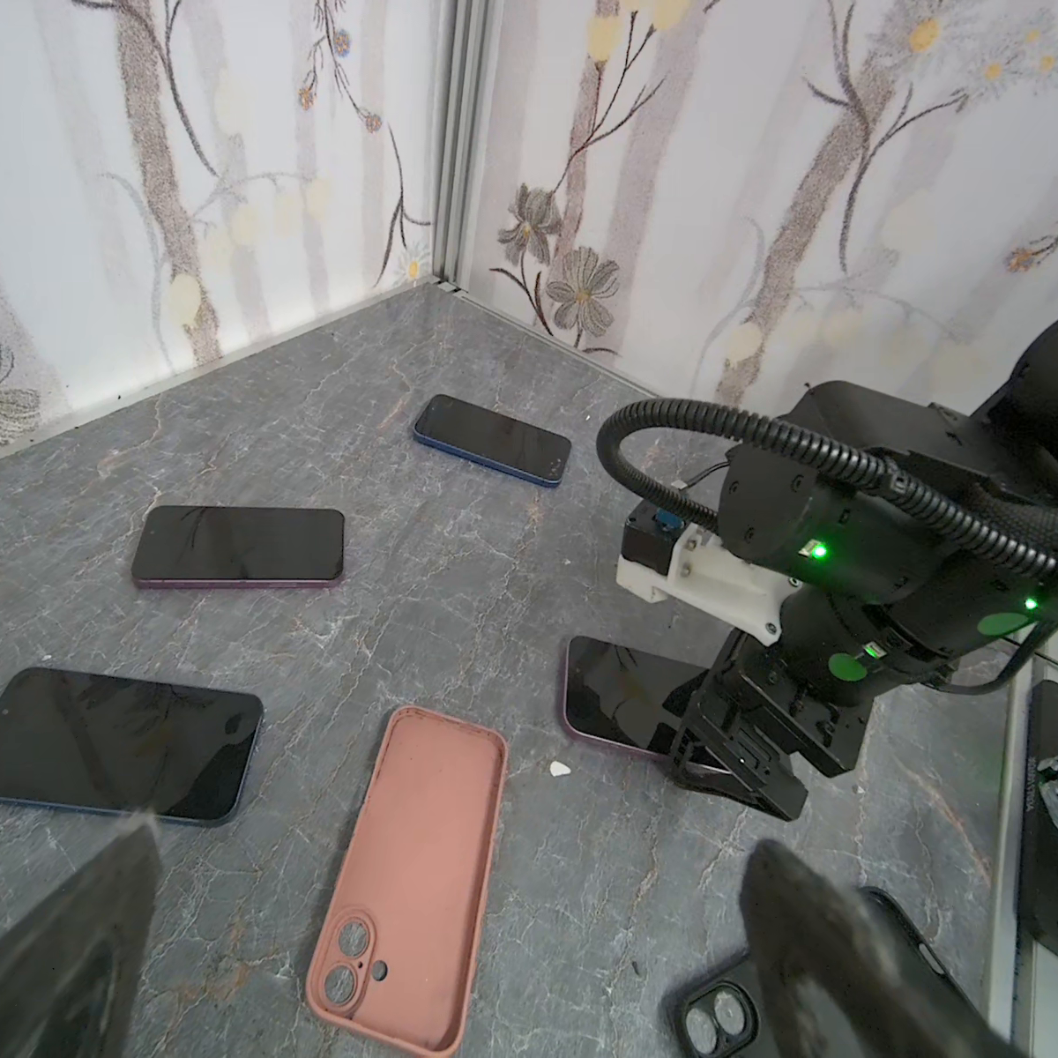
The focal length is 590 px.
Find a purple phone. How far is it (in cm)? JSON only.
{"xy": [201, 545], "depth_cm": 43.3}
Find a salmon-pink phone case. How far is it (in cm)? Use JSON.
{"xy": [389, 986], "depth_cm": 27.7}
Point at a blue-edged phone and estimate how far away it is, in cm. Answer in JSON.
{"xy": [459, 428], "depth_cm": 56.7}
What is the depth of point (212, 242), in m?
0.59
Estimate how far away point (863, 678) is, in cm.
27.0
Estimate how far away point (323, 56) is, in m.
0.60
